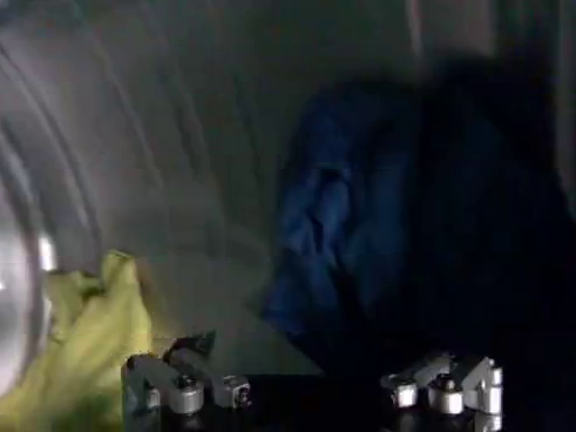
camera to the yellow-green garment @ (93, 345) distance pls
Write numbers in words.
Twenty-eight centimetres
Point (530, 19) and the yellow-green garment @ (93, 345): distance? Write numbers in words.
Thirty-two centimetres
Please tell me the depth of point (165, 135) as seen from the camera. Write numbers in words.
Twenty-six centimetres
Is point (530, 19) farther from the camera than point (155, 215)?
Nope
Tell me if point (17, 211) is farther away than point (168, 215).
Yep
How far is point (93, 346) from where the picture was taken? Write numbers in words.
Twenty-eight centimetres
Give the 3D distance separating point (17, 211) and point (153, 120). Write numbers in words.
Seventeen centimetres
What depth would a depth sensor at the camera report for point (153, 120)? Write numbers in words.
Twenty-six centimetres
